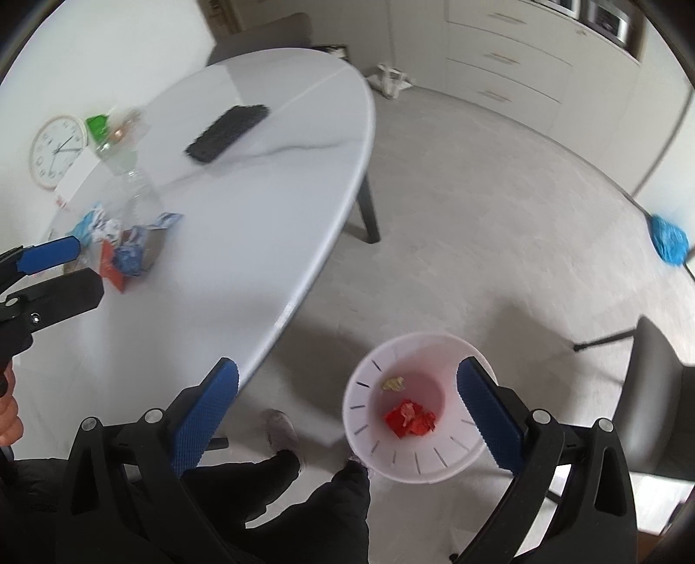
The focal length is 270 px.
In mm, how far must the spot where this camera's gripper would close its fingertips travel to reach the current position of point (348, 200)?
179

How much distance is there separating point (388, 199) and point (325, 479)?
1.18 meters

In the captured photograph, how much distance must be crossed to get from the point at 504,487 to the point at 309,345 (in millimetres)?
949

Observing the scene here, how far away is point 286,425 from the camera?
2.721 ft

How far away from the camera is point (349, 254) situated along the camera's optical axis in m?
1.09

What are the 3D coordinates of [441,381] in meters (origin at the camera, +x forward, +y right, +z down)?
(0.575, 0.222, 0.225)

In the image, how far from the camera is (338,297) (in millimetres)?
1025

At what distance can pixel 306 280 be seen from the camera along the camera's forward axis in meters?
0.23

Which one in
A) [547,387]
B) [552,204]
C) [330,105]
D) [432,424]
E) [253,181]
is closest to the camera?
[253,181]

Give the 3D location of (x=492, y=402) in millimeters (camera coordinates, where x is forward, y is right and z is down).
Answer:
(73, 48, 39)

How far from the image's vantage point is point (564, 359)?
2.570 feet

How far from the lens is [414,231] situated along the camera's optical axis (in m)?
1.09

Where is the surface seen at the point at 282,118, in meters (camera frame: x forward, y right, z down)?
(0.343, -0.097, -0.256)

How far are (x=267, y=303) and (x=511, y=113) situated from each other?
193.6 centimetres

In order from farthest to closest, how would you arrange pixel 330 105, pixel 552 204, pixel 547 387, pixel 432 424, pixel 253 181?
pixel 552 204, pixel 547 387, pixel 432 424, pixel 330 105, pixel 253 181

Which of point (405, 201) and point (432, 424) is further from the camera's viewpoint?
point (405, 201)

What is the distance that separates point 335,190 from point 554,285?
3.656ft

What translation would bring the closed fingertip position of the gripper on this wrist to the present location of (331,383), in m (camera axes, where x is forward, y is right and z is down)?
(0.772, -0.054, 0.306)

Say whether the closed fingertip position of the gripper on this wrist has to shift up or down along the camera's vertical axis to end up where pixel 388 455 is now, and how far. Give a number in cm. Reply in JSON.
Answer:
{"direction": "down", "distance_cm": 26.8}

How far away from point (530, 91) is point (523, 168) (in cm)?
56.8

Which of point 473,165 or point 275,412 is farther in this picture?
point 473,165

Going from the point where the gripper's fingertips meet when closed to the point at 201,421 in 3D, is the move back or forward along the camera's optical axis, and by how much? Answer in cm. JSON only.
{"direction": "back", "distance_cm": 5.9}

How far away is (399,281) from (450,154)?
81.5cm

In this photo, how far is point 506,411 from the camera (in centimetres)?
6.6

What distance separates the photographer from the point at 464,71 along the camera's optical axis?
46.92 inches

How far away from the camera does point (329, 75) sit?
0.39 m

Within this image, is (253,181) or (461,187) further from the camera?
(461,187)
